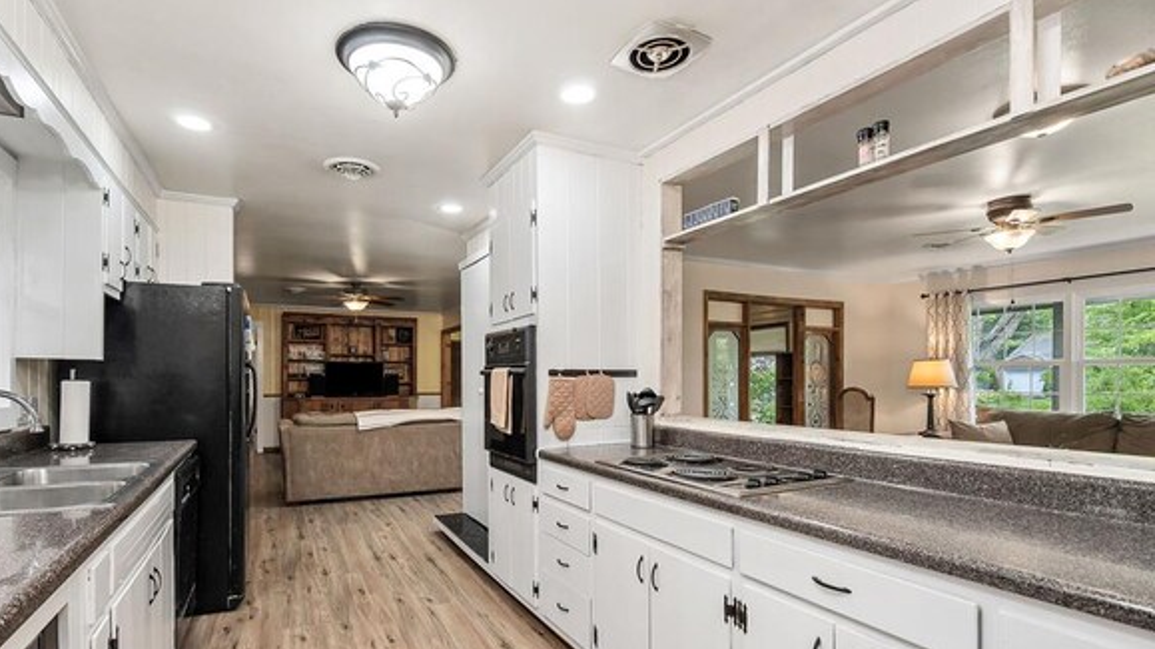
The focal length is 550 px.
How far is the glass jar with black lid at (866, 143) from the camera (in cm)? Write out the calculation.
Edges: (865, 127), (865, 164)
True span ≈ 13.4 cm
Span in pixels = 164 − 127 = 37 px
Distance from the camera = focal length × true span ÷ span in pixels = 550 × 13.4 ÷ 37 = 199.2 cm
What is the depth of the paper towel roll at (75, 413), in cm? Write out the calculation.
Edges: (75, 379), (74, 447)
True span ≈ 31.1 cm
Span in pixels = √((75 − 74)² + (447 − 379)²) = 68 px
Distance from the camera = focal length × true span ÷ span in pixels = 550 × 31.1 ÷ 68 = 251.5 cm
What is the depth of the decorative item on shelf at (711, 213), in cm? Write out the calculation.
Edges: (682, 222), (739, 202)
True span ≈ 29.0 cm
Span in pixels = √((739 − 682)² + (222 − 202)²) = 60 px
Distance from the camera = focal length × true span ÷ span in pixels = 550 × 29.0 ÷ 60 = 265.8 cm
